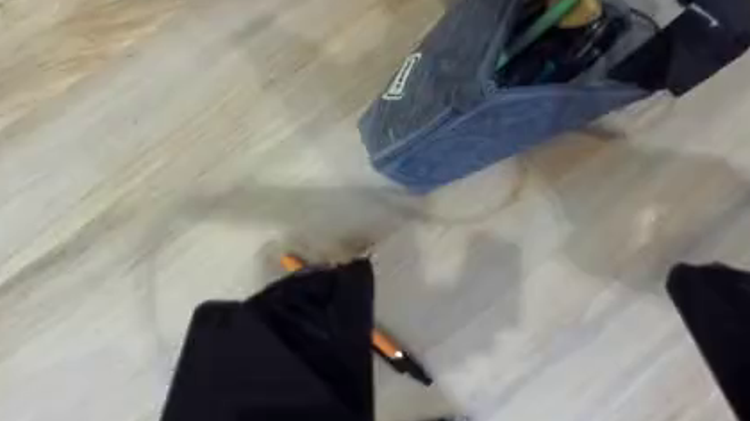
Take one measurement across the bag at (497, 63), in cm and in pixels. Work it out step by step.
Physical size ~ 12.3 cm
Opposite edges: (440, 20), (579, 127)
Size in the image = sqrt((579 - 440)**2 + (127 - 20)**2) = 175 px
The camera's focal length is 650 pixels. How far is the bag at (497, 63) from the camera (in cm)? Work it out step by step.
Distance = focal length * physical size / size in the image = 650 * 12.3 / 175 = 45.7 cm
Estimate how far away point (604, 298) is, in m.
0.512
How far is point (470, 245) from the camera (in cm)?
50.4
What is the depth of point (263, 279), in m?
0.487
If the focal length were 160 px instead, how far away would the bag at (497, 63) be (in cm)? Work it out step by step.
Distance = focal length * physical size / size in the image = 160 * 12.3 / 175 = 11.2 cm
